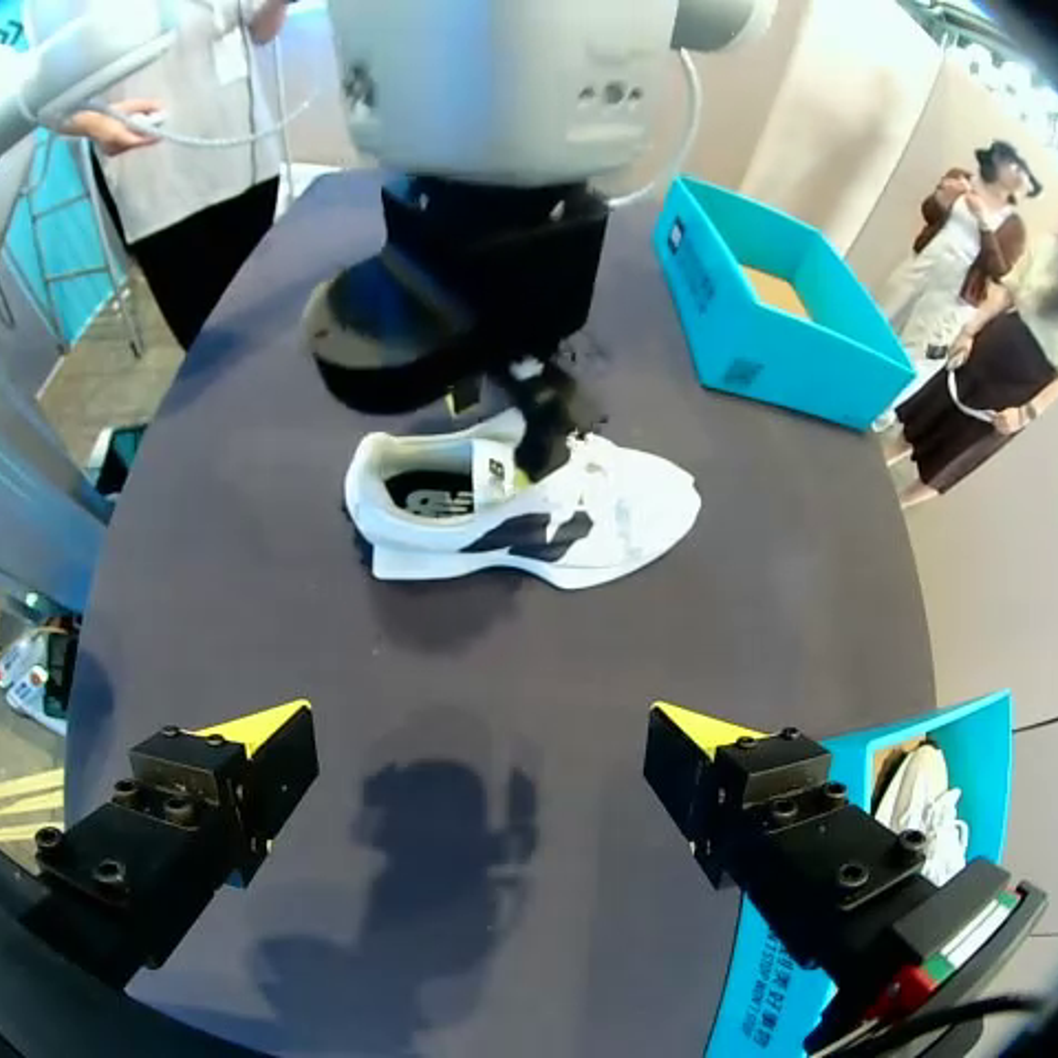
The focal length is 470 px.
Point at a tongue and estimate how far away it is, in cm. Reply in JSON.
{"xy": [492, 461], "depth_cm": 31.0}
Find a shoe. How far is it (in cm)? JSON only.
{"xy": [508, 523], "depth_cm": 31.6}
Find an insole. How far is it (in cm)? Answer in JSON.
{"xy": [430, 494], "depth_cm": 36.2}
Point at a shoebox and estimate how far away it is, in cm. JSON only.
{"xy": [783, 325], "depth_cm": 37.8}
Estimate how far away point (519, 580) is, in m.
0.383
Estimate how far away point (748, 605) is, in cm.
38.6
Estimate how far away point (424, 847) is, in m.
0.294
